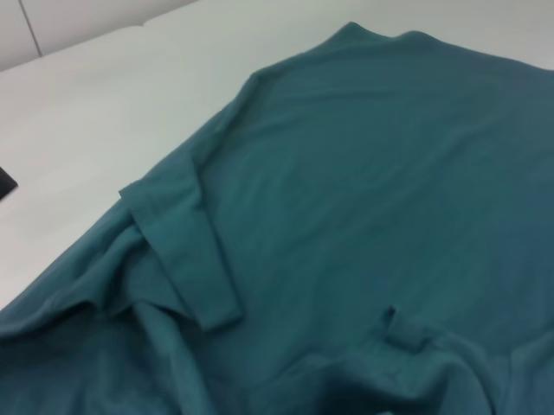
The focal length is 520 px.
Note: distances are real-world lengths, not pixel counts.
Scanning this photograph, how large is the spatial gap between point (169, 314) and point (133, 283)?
42 mm

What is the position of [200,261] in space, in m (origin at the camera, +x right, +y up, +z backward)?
(-0.066, -0.042, -0.420)

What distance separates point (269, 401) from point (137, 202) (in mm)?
233

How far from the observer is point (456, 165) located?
504mm

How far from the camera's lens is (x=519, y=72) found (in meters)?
0.641

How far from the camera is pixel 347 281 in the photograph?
1.310ft

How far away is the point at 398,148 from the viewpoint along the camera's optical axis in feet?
1.759

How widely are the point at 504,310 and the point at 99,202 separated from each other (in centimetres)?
37.2

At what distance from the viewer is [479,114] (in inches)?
22.56

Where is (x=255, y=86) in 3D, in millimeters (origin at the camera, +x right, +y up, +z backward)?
(-33, 155, -660)

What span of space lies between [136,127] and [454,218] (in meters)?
0.384

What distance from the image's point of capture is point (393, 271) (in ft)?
1.324

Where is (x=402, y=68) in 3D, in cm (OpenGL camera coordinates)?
(15.4, 18.1, -67.7)

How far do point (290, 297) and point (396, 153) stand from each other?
0.213 meters

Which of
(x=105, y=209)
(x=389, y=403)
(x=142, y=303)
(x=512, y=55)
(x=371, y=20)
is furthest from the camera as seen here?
(x=371, y=20)

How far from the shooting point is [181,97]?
0.683 meters

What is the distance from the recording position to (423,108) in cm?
59.4

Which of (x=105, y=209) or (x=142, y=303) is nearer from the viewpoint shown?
(x=142, y=303)

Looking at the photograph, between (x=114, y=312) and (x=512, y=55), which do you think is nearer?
(x=114, y=312)

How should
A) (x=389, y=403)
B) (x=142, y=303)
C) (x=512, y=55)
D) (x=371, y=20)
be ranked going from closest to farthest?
(x=389, y=403) < (x=142, y=303) < (x=512, y=55) < (x=371, y=20)

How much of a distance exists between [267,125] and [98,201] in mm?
199

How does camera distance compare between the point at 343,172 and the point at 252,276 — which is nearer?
the point at 252,276

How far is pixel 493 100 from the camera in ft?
1.945
